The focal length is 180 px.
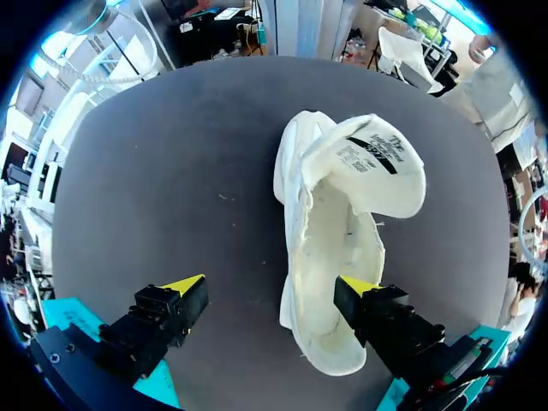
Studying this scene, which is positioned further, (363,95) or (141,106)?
(141,106)

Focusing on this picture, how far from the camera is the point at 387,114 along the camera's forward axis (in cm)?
26.0

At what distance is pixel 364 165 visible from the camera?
10.2 cm

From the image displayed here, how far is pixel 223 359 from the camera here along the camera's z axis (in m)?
0.195

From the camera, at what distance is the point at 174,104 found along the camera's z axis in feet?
0.947

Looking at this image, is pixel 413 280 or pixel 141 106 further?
pixel 141 106

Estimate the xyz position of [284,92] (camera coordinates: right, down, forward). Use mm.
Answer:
(22, -211, 276)

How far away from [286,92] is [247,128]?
105 mm

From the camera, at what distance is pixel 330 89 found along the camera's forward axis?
275mm

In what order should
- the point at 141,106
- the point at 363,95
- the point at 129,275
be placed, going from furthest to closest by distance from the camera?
the point at 141,106, the point at 363,95, the point at 129,275

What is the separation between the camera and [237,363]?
0.631 ft

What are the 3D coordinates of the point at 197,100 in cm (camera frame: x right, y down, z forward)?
(-14.6, -21.2, 28.4)

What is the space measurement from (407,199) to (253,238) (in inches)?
7.24

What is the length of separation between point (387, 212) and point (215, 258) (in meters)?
0.206

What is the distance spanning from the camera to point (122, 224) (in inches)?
9.63

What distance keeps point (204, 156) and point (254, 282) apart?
19.8cm

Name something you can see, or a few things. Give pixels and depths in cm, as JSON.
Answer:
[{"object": "shoe", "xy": [330, 257], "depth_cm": 19.3}]

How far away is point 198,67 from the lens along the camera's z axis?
0.313 m
